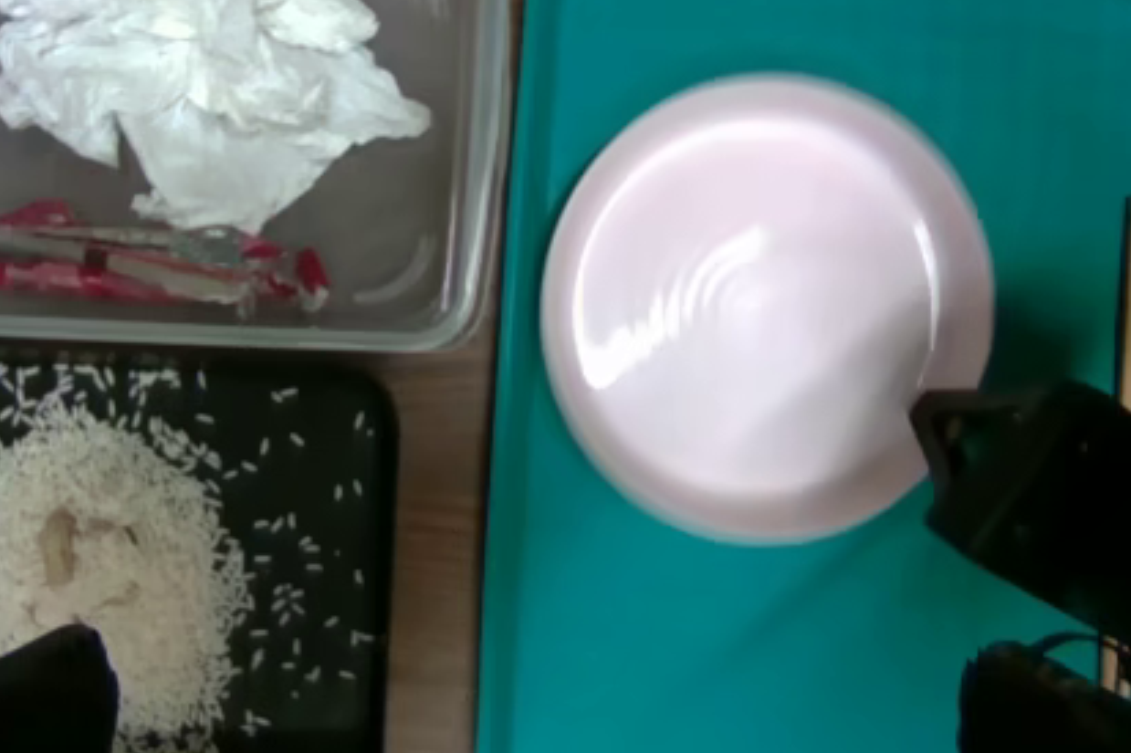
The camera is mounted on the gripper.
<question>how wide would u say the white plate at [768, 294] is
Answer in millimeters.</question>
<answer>about 170 mm</answer>
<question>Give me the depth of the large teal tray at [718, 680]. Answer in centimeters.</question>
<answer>about 38.2 cm</answer>
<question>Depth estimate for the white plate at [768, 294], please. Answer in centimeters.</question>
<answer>about 37.9 cm</answer>
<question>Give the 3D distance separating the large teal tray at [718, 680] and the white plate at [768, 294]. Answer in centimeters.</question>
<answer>about 16.7 cm</answer>
